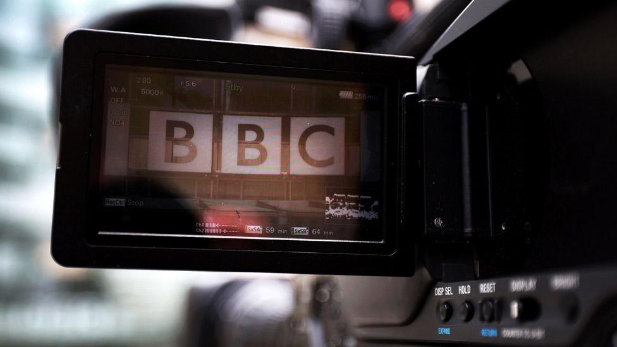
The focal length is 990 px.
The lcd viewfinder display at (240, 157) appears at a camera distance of 0.28 metres.
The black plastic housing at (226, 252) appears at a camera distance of 0.28 metres.
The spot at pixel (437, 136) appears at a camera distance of 0.29 metres.
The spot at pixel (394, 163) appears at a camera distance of 0.29 metres.
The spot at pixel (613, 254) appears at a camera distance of 0.24 metres.
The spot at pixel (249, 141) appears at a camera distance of 0.28 metres.
